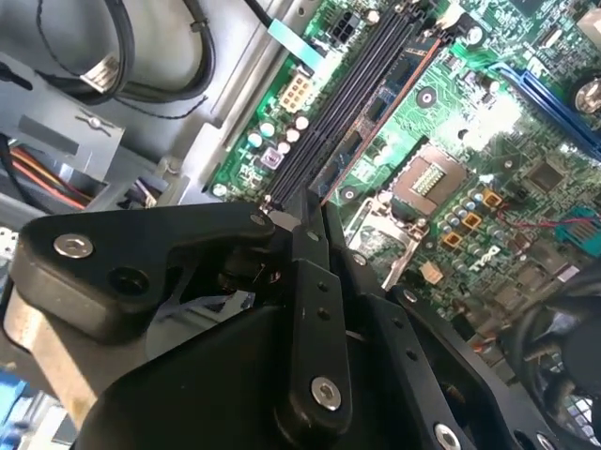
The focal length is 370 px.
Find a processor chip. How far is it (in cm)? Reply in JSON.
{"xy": [543, 177], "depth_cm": 24.8}
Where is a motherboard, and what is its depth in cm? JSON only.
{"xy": [443, 121], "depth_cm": 22.7}
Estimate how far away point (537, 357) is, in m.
0.226
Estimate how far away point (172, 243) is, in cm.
8.3
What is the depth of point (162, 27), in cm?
20.8
